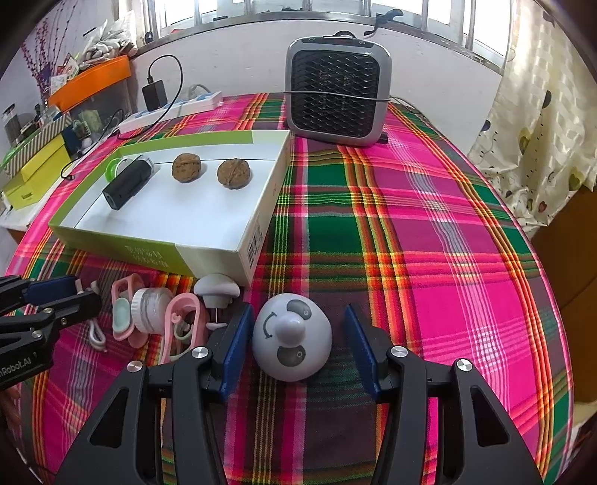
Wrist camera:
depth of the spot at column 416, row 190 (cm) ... 20
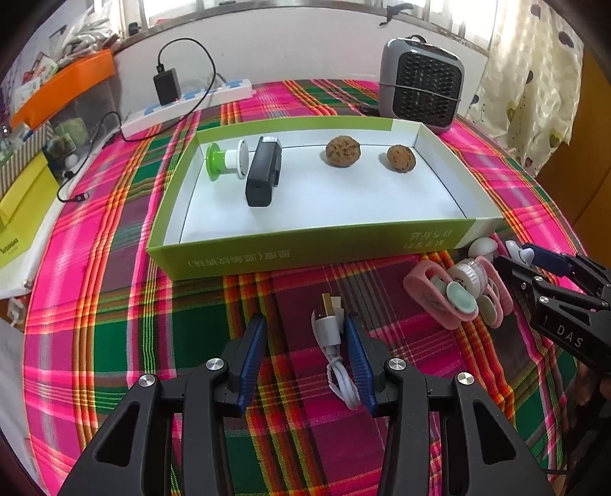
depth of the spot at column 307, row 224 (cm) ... 16
